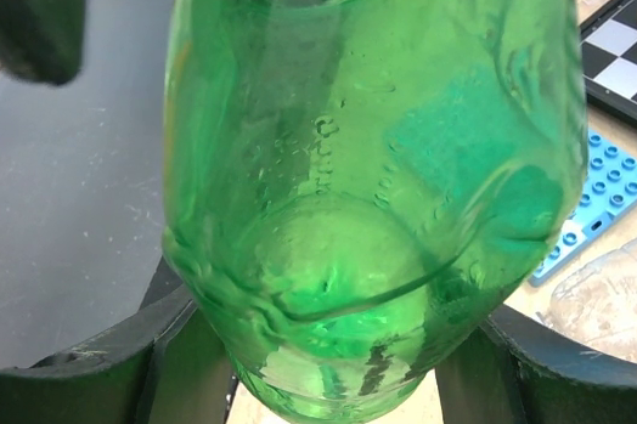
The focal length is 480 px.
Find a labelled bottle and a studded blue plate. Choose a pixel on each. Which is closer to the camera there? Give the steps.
Labelled bottle: at (376, 113), depth ≈ 6.0 cm
Studded blue plate: at (619, 181), depth ≈ 36.2 cm
Compare the depths: 6.0 < 36.2
Closer: labelled bottle
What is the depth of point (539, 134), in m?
0.062
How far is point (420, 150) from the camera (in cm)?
6.1
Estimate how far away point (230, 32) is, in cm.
6.2
